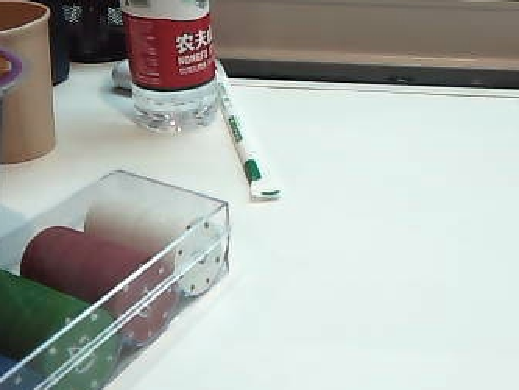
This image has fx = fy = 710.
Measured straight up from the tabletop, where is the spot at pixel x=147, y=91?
29 mm
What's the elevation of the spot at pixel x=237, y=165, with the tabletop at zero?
0 mm
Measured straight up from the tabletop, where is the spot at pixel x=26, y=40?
79 mm
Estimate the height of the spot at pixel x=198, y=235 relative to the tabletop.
34 mm
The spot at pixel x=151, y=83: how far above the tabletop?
36 mm
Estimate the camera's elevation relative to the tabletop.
228 mm
